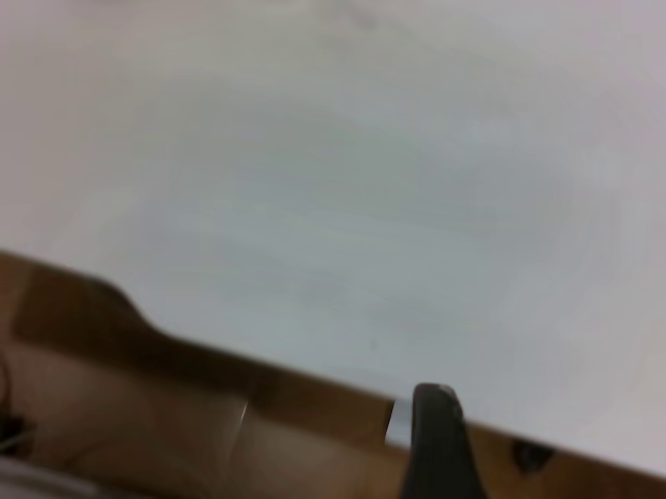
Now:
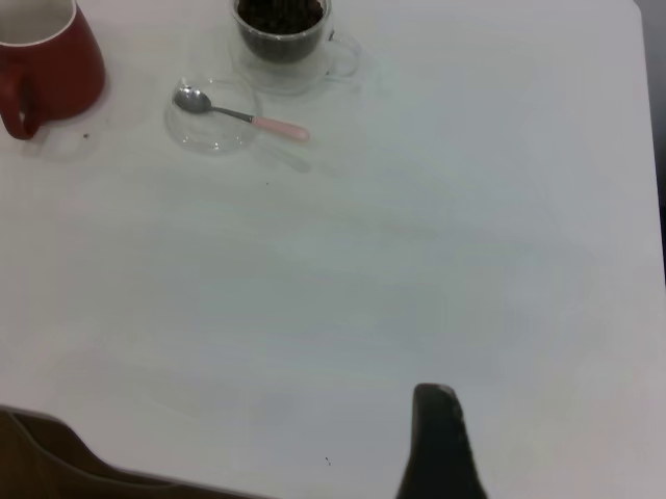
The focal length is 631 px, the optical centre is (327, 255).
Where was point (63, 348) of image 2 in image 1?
[114, 213]
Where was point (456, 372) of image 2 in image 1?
[511, 263]
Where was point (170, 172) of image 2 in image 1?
[220, 27]
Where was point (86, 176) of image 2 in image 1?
[132, 28]
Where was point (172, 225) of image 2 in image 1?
[221, 88]
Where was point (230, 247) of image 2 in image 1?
[282, 117]
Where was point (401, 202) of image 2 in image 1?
[470, 73]
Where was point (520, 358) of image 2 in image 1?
[582, 252]
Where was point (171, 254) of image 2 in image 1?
[220, 120]
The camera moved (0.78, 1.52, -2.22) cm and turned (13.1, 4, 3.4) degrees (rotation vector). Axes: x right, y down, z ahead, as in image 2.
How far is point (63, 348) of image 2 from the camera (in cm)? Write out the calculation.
In image 1: (114, 213)
Lens distortion: small
Without the rotation = (114, 213) rotated by (-13.1, -4, -3.4) degrees = (62, 374)
Shift in y = 374 - 348 = 26 px
Pixels from centre = 374 - 255 = 119 px
Depth = (focal length * move down - pixels from centre * move ahead) / shift = (631 * 1.52 - 119 * (-2.22)) / 26 = (959.12 - (-264.18)) / 26 = 1223.3 / 26 = 47.0 cm
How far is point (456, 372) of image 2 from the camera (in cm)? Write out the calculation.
In image 1: (511, 263)
Lens distortion: small
Without the rotation = (511, 263) rotated by (-13.1, -4, -3.4) degrees = (473, 399)
Shift in y = 399 - 372 = 27 px
Pixels from centre = 399 - 255 = 144 px
Depth = (focal length * move down - pixels from centre * move ahead) / shift = (631 * 1.52 - 144 * (-2.22)) / 27 = (959.12 - (-319.68)) / 27 = 1278.8 / 27 = 47.4 cm
